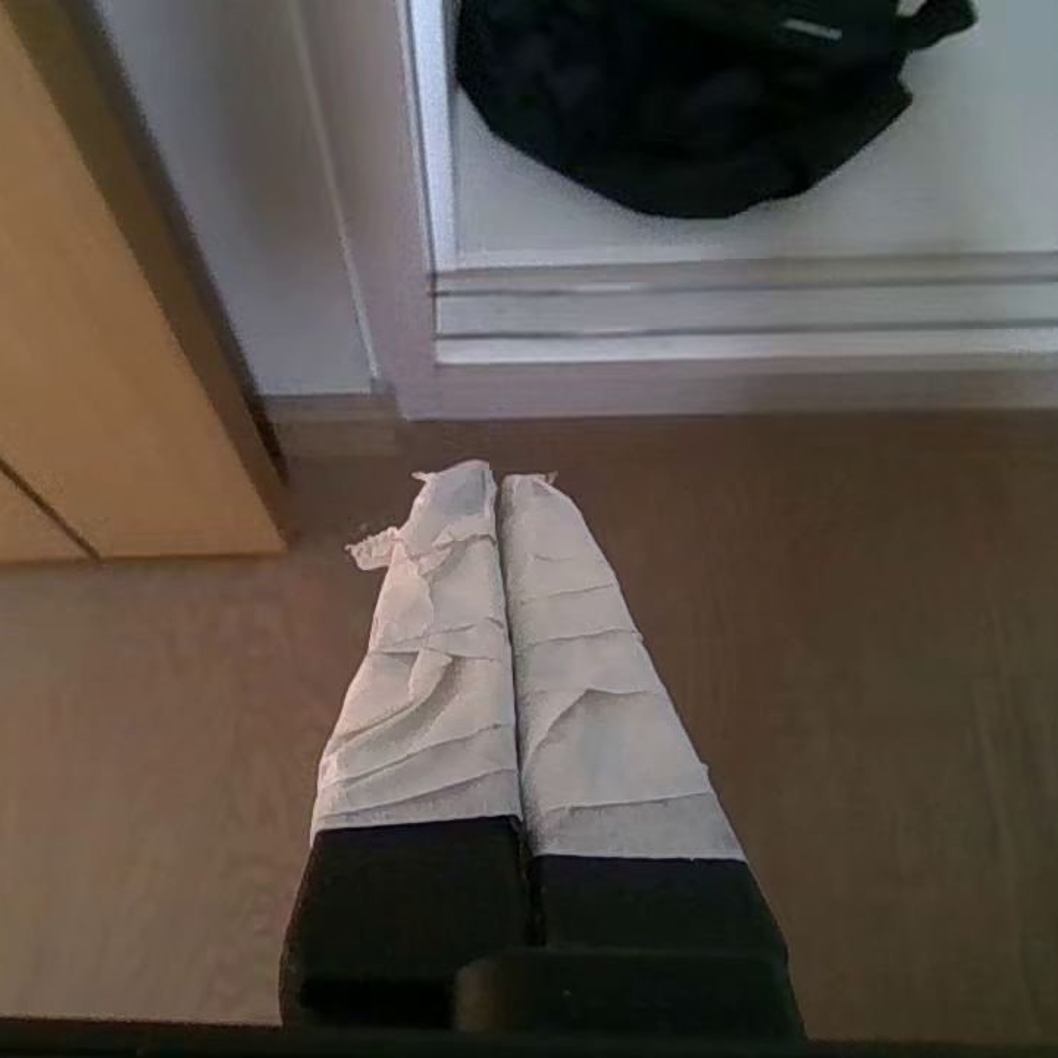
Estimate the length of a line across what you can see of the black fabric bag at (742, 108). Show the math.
True span ≈ 33.8 cm
Opposite edges: (479, 108), (904, 108)
Span in pixels = 904 - 479 = 425 px
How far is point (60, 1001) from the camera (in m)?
0.638
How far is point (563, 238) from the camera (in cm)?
77.3
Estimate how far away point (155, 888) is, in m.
0.666
